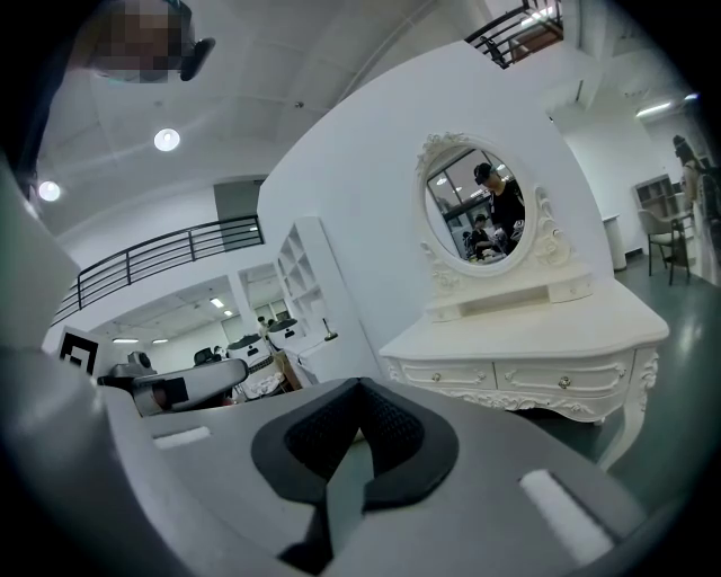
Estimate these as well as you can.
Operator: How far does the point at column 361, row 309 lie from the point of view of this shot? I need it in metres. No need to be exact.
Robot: 1.4m
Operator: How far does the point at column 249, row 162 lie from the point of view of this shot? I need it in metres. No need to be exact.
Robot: 3.0m
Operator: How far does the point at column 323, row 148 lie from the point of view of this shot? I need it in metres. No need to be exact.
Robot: 1.2m
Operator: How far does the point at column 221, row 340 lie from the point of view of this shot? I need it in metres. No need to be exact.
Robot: 3.8m
